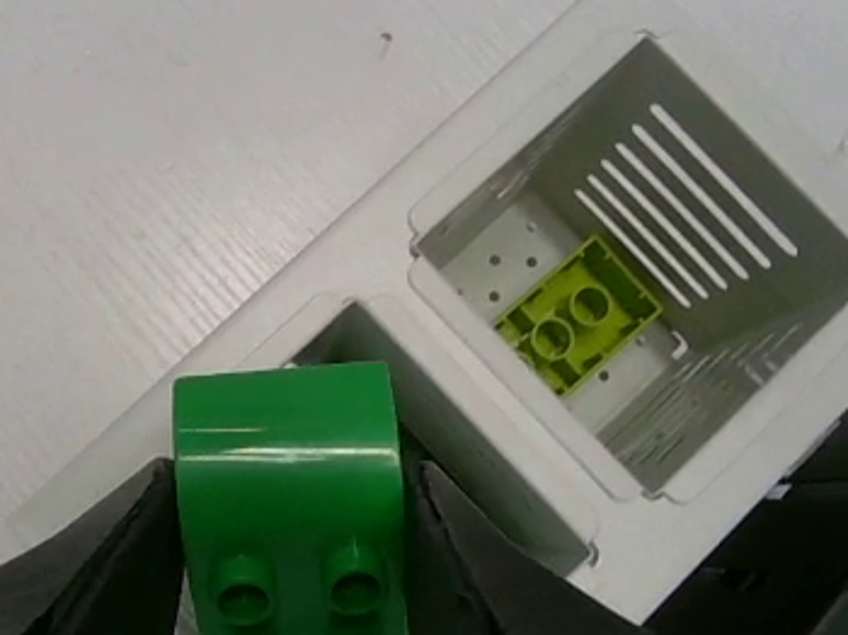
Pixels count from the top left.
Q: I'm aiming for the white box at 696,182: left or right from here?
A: Right.
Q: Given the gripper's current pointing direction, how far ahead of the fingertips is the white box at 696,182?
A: 11.0 centimetres.
